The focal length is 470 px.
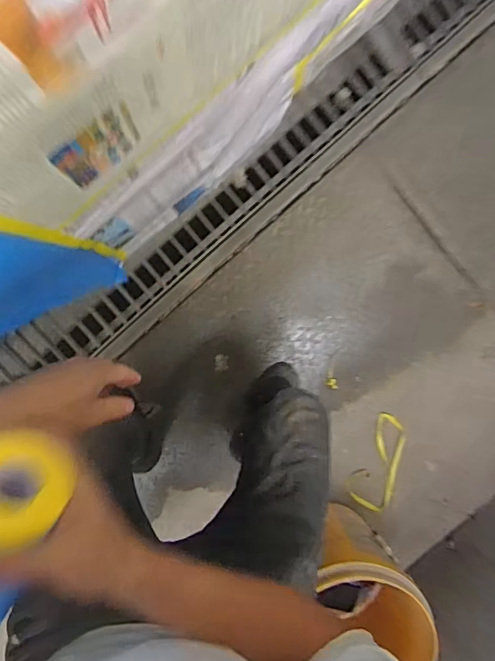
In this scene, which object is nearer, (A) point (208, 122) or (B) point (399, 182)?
(A) point (208, 122)

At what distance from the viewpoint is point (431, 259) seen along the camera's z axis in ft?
3.67

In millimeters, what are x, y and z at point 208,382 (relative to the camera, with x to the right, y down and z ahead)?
(-94, 126, 1133)

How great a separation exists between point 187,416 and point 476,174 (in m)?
0.89

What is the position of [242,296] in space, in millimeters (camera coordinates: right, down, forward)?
(-11, -78, 1093)

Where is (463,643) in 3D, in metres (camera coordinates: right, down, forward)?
(0.394, 0.569, 0.840)

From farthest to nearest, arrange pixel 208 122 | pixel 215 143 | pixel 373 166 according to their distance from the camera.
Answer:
pixel 373 166, pixel 215 143, pixel 208 122

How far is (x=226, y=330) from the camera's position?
3.638 ft

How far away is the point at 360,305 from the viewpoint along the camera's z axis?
3.678 ft

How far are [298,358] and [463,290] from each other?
428 mm

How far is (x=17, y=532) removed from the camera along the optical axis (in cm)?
28.9

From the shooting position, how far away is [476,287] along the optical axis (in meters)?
1.13

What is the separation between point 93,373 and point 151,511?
0.78 metres

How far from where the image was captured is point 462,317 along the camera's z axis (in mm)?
1135

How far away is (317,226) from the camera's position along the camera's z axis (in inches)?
43.42

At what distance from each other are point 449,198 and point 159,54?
953 millimetres

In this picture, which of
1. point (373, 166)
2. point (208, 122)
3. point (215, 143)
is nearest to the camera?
point (208, 122)

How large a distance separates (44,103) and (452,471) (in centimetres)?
115.5

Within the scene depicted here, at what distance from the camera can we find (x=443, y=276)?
1120 millimetres

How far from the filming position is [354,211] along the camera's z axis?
110.0 centimetres

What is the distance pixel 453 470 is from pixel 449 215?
610mm

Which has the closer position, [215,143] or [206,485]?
[215,143]

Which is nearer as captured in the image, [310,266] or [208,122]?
[208,122]
